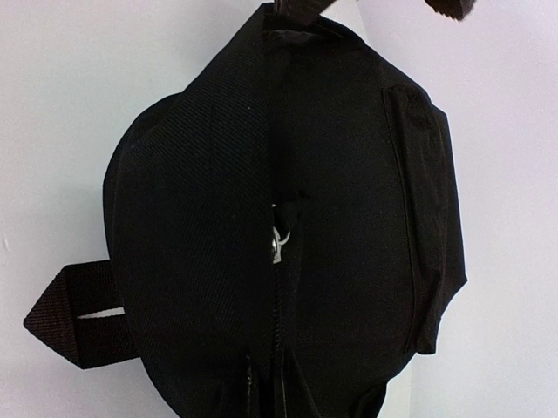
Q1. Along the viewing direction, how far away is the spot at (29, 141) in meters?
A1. about 0.112 m

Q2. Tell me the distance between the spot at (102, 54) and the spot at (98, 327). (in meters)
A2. about 0.156 m

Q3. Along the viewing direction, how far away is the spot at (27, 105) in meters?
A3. about 0.111 m

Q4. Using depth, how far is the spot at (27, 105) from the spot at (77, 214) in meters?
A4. about 0.064 m

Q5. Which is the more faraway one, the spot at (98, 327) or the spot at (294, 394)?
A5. the spot at (98, 327)

